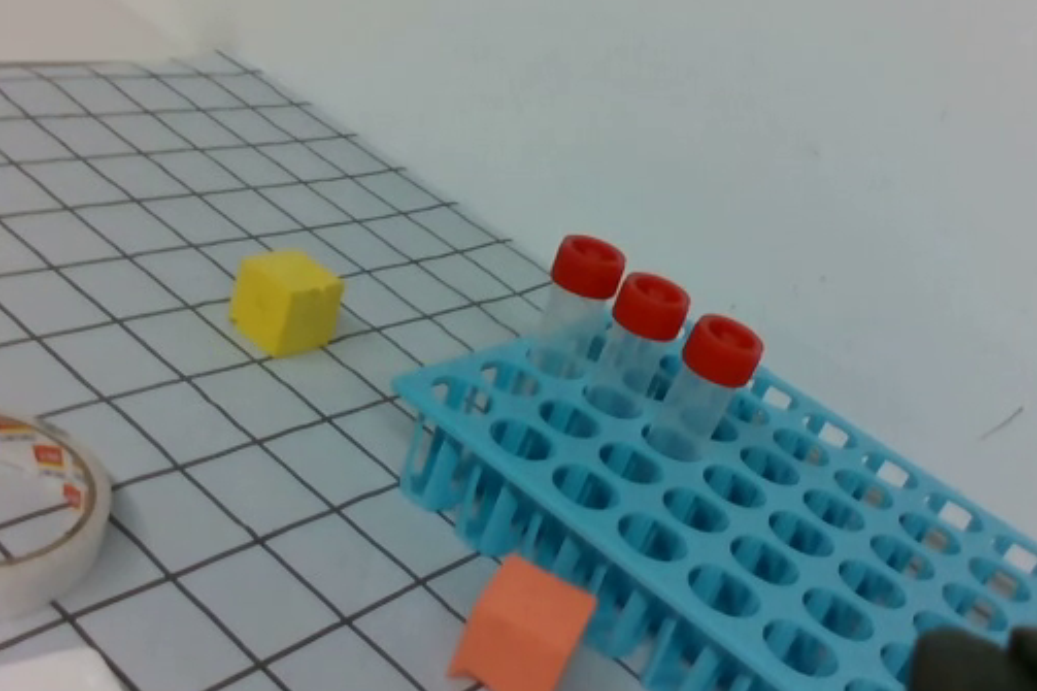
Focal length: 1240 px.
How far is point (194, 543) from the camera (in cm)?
44.3
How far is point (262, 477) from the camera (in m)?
0.49
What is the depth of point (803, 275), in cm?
66.1
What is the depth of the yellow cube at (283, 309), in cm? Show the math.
Actual size ~ 4.9 cm
Edge pixels: (272, 353), (299, 251)
Size in pixels = sqrt((299 - 272)**2 + (353 - 251)**2) = 106 px
Depth = focal length * actual size / size in pixels = 1240 * 4.9 / 106 = 57.3 cm
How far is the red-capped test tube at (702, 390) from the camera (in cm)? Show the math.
Actual size ~ 6.0 cm
Edge pixels: (670, 455), (737, 322)
Size in pixels = sqrt((737 - 670)**2 + (455 - 322)**2) = 149 px
Depth = focal length * actual size / size in pixels = 1240 * 6.0 / 149 = 49.9 cm
